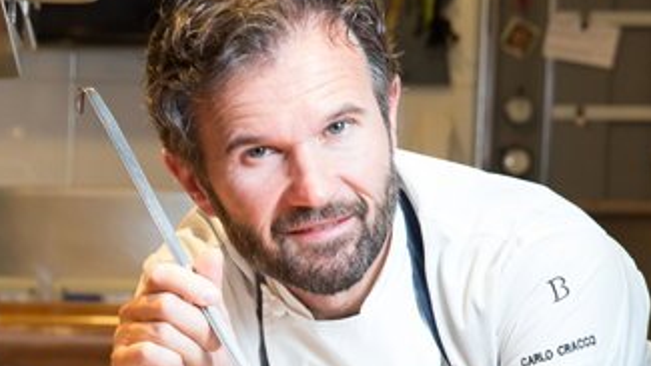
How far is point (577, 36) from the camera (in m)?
4.219
